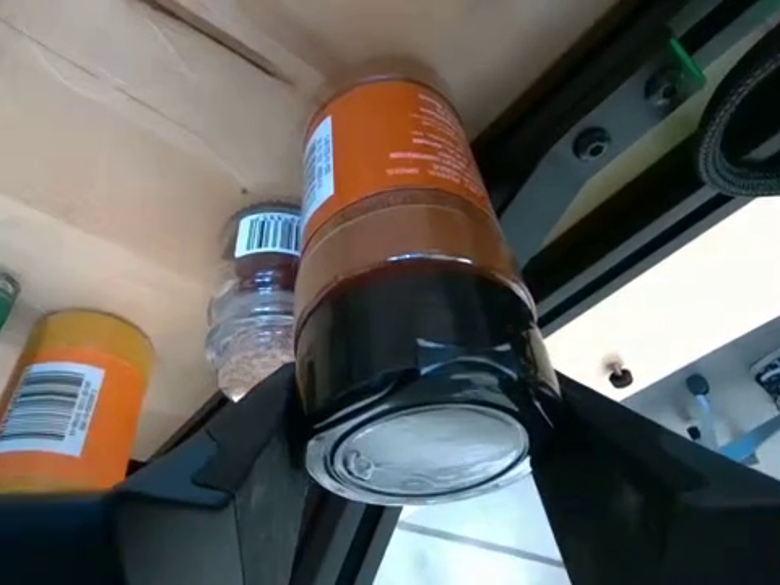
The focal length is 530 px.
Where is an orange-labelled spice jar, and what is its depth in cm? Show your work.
Pixel: (57, 439)
Endpoints: (7, 390), (130, 446)
Size in the image = sqrt((130 - 7)^2 + (446 - 390)^2) = 135 px
True size: about 4.4 cm
Distance from the camera = focal length * true size / size in the image = 530 * 4.4 / 135 = 17.3 cm
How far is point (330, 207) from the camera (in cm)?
10.3
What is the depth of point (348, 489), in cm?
9.2
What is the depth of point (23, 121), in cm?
14.6
